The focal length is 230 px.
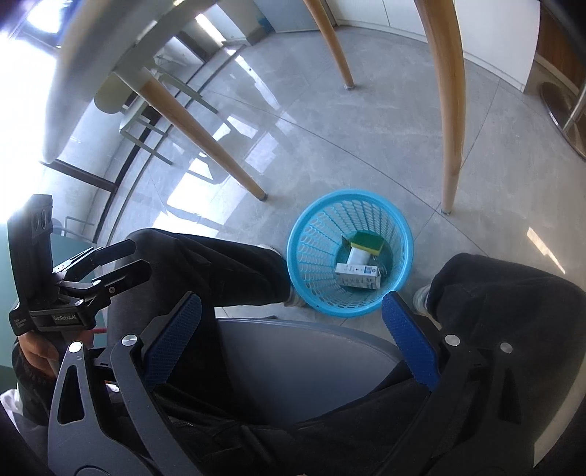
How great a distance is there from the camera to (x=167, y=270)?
0.998 feet

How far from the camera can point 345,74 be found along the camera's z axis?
2.455 feet

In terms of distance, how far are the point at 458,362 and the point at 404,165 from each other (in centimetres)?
75.3

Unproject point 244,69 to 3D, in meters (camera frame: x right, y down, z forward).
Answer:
(-0.338, -1.145, 1.262)

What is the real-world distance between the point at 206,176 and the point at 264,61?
2.940 feet

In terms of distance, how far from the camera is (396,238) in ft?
1.624

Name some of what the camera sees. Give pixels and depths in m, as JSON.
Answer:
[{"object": "grey chair seat", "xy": [304, 359], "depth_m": 0.241}]

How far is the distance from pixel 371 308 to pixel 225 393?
302 millimetres

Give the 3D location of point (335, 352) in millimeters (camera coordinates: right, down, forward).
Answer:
(49, 137, 227)

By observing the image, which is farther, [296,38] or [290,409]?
[296,38]

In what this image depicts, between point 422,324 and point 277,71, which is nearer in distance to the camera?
point 422,324

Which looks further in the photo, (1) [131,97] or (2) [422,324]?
(1) [131,97]

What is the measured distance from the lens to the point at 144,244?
301 mm

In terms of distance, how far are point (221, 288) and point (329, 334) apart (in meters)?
0.262

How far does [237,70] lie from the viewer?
130.3 centimetres

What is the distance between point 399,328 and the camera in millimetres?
90

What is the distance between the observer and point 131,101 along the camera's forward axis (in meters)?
1.100

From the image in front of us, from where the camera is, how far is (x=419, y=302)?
0.503 metres
